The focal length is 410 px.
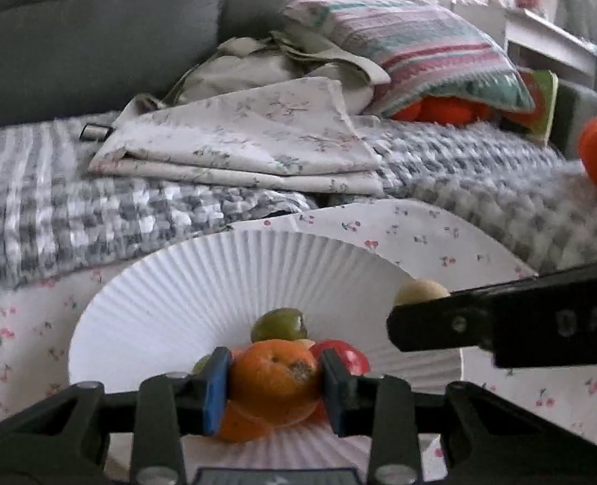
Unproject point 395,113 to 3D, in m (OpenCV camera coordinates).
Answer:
(0.167, -0.222, 0.661)

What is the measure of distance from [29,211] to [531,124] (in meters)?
0.830

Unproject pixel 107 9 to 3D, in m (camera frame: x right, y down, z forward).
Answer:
(-0.385, -0.488, 0.670)

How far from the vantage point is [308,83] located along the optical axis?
0.540 meters

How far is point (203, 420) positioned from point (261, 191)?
1.022 ft

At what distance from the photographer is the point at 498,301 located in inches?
3.55

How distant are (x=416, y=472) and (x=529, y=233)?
338 mm

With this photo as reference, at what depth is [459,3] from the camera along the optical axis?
129.1 centimetres

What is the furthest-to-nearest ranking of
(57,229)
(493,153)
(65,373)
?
(493,153), (57,229), (65,373)

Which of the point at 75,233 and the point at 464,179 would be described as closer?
the point at 75,233

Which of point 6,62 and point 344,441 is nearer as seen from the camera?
point 344,441

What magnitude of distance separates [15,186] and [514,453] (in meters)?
0.440

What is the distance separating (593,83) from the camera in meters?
1.584

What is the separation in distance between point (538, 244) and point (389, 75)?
0.361 meters

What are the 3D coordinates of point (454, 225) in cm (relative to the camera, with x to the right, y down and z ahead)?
(14.9, -1.8, 36.8)

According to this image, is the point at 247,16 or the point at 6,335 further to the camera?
the point at 247,16

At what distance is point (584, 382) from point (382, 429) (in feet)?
0.783

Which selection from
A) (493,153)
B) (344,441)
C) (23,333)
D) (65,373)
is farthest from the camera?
(493,153)

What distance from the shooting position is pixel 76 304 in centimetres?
27.6

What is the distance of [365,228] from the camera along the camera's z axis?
0.379 m

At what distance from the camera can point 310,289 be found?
0.284 meters

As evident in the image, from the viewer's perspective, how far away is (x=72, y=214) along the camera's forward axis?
324 mm

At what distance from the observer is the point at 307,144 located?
0.481 meters
